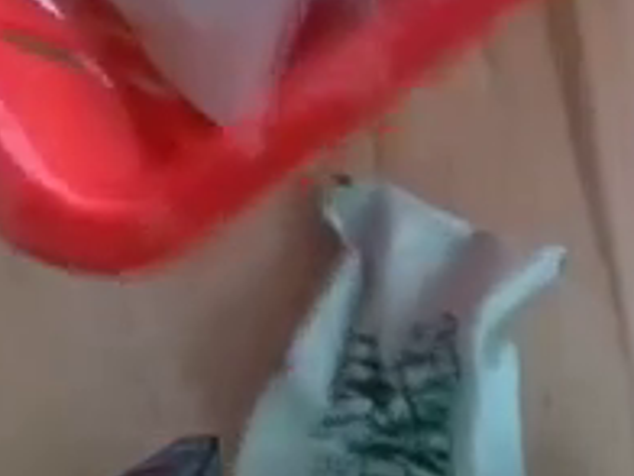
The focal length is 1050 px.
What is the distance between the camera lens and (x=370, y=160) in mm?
123

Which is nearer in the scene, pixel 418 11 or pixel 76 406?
pixel 418 11

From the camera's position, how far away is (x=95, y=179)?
7.2 centimetres

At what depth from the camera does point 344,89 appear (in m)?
0.075

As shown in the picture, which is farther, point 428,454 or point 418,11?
point 428,454

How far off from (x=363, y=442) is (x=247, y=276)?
2.3cm

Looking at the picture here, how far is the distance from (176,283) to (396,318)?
2.6 centimetres

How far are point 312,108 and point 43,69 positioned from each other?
21 mm

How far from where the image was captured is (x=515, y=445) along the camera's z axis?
0.113 m

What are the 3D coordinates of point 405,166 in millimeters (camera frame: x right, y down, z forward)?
(10, -8, 123)

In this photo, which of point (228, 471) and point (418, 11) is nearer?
point (418, 11)

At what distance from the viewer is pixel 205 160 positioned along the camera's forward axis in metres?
0.074

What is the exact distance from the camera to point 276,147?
0.074m

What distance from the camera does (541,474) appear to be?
118mm

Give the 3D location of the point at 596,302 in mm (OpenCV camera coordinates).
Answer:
(32, 7, 119)

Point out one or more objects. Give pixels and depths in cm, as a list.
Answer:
- bin wall (153,199): 7.2 cm

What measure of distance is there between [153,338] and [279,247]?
0.018 metres

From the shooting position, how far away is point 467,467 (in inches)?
4.40
